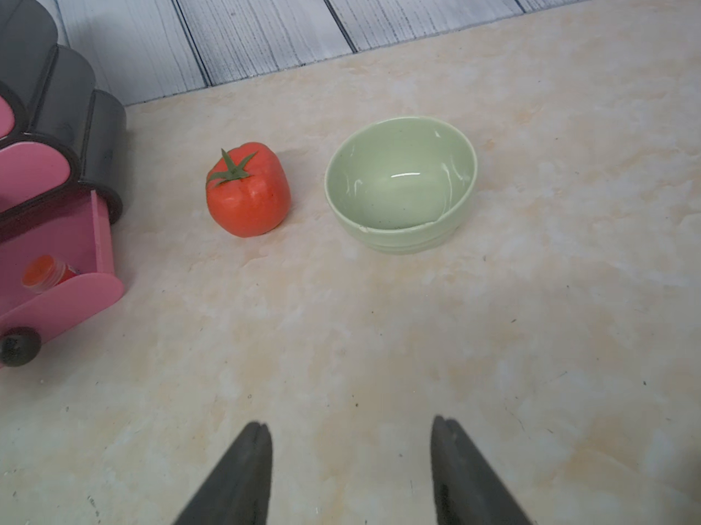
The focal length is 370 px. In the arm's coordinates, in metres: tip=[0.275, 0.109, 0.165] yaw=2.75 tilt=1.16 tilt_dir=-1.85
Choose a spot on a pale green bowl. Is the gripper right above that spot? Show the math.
Pale green bowl: pixel (401, 173)
Going straight down, the gripper lands at: (419, 487)
Gap right in the picture ~ 0.008 m, ignoring height (the point only appears left of the landing spot because of the viewpoint)
Gap up in the picture ~ 0.210 m
Picture right, in the arm's axes = (cos(yaw), sin(yaw)) = (cos(2.75), sin(2.75)) = (-0.924, 0.382)
Picture up, in the arm's axes = (-sin(yaw), cos(yaw)) = (-0.382, -0.924)
Move = gap right * picture right + gap up * picture up = 0.008 * (-0.924, 0.382) + 0.210 * (-0.382, -0.924) = (-0.088, -0.191) m
Target = tip + move = (0.275, 0.109) + (-0.088, -0.191) = (0.187, -0.082) m
Distance to move = sqrt((-0.088)**2 + (-0.191)**2) = 0.210 m
Lined up (within 0.02 m)? 0.210 >= 0.02, so no
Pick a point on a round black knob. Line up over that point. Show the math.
Round black knob: pixel (16, 347)
Going straight down, the gripper lands at: (419, 487)
Gap right in the picture ~ -0.318 m
Gap up in the picture ~ 0.089 m
Picture right, in the arm's axes = (cos(yaw), sin(yaw)) = (cos(2.75), sin(2.75)) = (-0.924, 0.382)
Picture up, in the arm's axes = (-sin(yaw), cos(yaw)) = (-0.382, -0.924)
Move = gap right * picture right + gap up * picture up = -0.318 * (-0.924, 0.382) + 0.089 * (-0.382, -0.924) = (0.260, -0.204) m
Target = tip + move = (0.275, 0.109) + (0.260, -0.204) = (0.535, -0.095) m
Distance to move = sqrt(0.260**2 + (-0.204)**2) = 0.330 m
Lined up to begin with (within 0.02 m)? 0.330 >= 0.02, so no
